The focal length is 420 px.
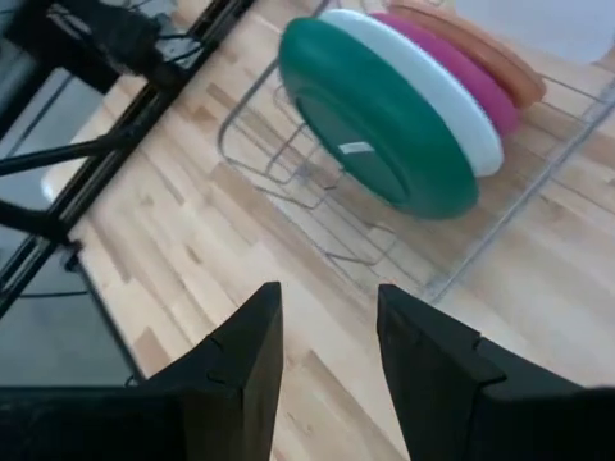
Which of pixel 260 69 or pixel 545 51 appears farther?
pixel 260 69

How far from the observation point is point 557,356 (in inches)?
16.02

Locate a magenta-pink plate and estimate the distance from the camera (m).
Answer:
[477, 78], 0.349 m

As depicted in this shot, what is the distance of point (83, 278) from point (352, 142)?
1.947 feet

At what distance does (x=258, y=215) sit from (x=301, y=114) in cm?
20.4

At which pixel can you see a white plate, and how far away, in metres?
(456, 99), 0.316 metres

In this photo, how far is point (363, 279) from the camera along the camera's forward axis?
511 millimetres

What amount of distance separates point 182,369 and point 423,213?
0.38 m

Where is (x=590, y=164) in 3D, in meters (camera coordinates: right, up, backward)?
(0.296, 0.069, -0.444)

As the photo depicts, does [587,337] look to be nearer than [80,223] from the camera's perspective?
Yes

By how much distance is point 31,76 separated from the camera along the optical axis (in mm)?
898

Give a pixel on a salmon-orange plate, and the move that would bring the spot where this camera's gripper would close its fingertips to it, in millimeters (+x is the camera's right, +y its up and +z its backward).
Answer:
[497,58], offset (159, 169, -256)

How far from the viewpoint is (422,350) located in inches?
3.01

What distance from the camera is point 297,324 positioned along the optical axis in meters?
0.53

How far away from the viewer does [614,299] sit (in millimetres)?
403

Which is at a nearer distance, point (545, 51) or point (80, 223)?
point (545, 51)

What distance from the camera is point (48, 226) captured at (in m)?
0.76

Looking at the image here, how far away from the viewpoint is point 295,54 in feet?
1.16

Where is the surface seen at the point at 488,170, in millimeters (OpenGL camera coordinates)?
(158, 52, -368)
